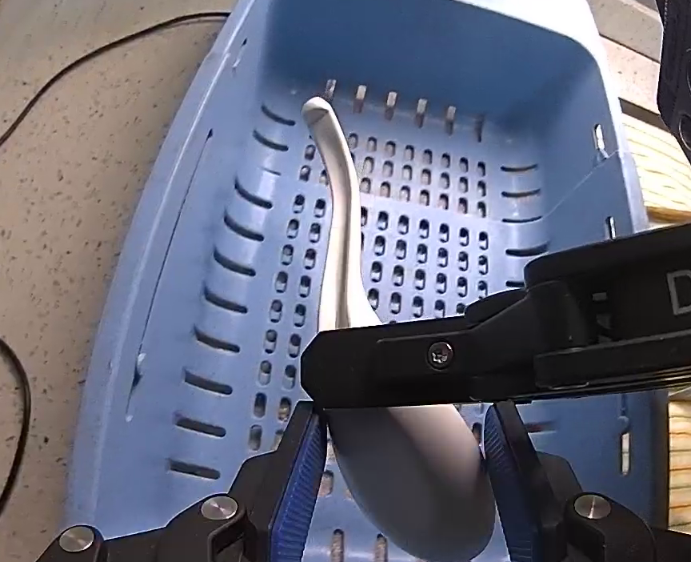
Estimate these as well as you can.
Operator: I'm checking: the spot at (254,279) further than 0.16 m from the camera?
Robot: yes
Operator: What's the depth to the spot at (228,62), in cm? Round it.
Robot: 17
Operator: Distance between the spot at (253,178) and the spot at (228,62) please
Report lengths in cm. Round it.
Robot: 7
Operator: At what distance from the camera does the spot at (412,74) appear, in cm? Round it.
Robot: 25
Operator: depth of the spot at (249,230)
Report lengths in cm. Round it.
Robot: 22
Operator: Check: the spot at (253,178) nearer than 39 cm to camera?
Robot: yes
